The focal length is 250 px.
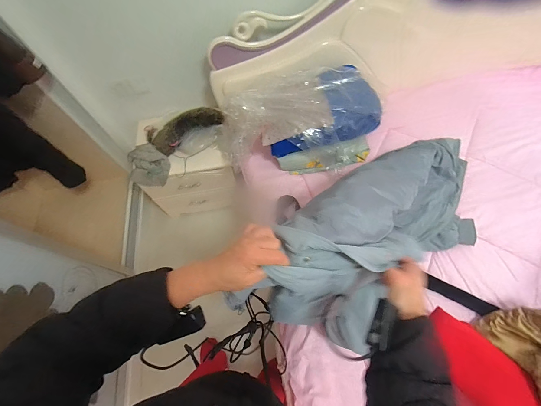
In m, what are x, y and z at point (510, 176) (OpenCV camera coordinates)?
(0.945, -0.103, 0.967)

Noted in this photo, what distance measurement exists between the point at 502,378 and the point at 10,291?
1.34 meters

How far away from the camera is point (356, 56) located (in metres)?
1.08

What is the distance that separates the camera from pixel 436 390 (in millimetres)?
307

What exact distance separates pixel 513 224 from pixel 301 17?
1112mm

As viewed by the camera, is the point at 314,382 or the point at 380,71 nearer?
the point at 314,382

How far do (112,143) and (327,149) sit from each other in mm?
1201

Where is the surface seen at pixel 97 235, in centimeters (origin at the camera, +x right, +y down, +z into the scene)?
(-100.2, 18.9, 142.1)

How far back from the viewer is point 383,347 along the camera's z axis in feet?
1.12

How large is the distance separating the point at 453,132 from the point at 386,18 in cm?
57.1

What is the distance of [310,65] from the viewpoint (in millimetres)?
1092

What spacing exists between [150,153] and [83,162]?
525mm

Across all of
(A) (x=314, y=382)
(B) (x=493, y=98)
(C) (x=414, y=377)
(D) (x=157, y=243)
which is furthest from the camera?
(D) (x=157, y=243)

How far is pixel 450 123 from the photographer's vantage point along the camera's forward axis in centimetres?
112.4

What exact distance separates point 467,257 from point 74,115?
1749 millimetres

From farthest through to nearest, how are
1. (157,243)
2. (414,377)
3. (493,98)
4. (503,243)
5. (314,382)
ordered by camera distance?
(157,243), (493,98), (503,243), (314,382), (414,377)

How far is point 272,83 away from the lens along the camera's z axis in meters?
1.03

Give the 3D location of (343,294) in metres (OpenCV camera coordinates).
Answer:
(0.156, 0.195, 0.526)

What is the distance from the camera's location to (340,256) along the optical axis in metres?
0.39

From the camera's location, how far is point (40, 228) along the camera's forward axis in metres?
1.37

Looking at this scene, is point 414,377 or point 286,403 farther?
point 286,403

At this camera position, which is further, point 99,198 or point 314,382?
point 99,198

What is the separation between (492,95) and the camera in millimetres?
1166
